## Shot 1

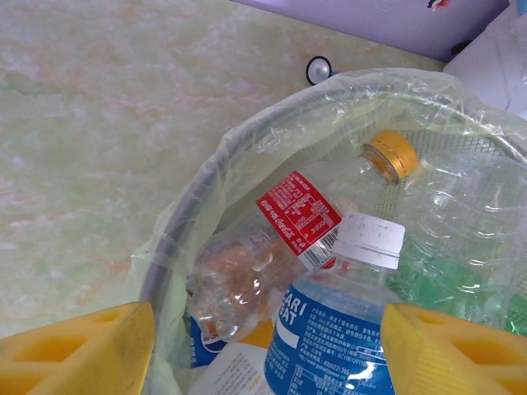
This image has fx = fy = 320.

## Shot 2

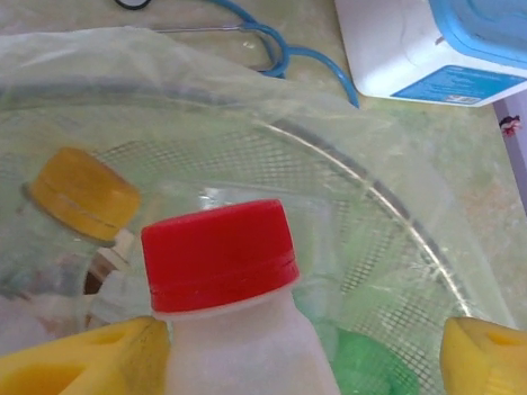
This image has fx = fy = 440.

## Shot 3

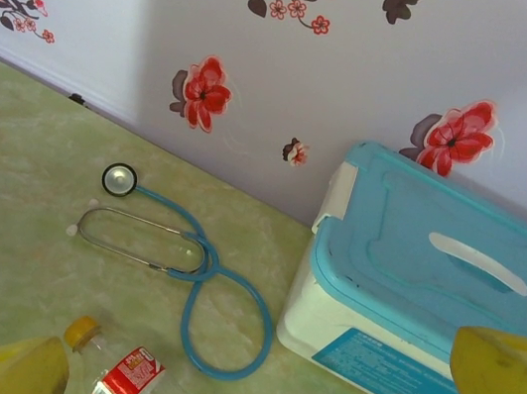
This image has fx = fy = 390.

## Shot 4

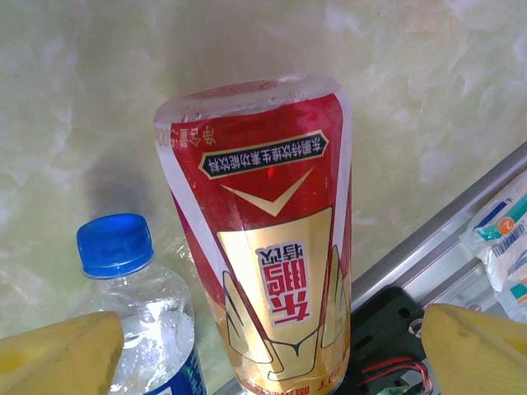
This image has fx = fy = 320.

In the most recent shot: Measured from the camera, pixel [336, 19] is 14.5 centimetres away.
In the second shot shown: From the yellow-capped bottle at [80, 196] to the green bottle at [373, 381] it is 13.2 centimetres.
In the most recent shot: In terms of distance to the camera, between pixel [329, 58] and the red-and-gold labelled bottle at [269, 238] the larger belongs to pixel [329, 58].
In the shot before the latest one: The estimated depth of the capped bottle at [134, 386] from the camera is 32.2 centimetres.
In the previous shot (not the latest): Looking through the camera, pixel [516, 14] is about 38.9 centimetres away.
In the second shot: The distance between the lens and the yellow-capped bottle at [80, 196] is 13.5 centimetres.
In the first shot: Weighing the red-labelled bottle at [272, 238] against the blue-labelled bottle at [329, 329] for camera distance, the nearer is the blue-labelled bottle.
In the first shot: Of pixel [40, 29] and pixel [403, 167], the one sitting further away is pixel [40, 29].
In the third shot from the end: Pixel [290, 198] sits 14.7 centimetres from the camera.
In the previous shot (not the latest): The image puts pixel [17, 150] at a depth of 51.0 centimetres.
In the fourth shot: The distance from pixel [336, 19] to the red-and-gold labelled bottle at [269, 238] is 10.7 centimetres.
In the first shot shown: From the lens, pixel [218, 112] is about 45.3 centimetres away.
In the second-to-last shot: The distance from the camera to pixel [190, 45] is 51.2 centimetres.
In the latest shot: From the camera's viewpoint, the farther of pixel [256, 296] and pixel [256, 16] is pixel [256, 16].
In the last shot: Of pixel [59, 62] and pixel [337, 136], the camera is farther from pixel [59, 62].
